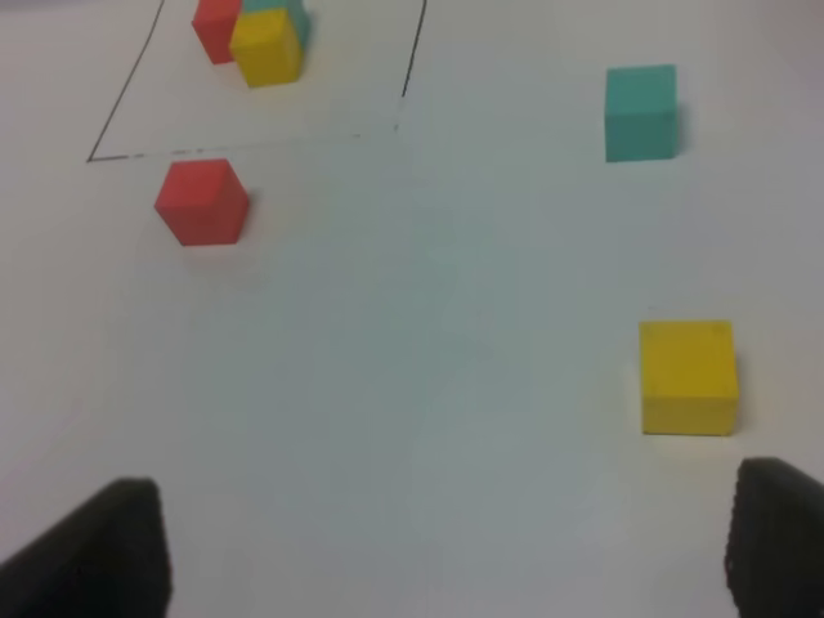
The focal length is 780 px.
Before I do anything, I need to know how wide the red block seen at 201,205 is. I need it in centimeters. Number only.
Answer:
5.6
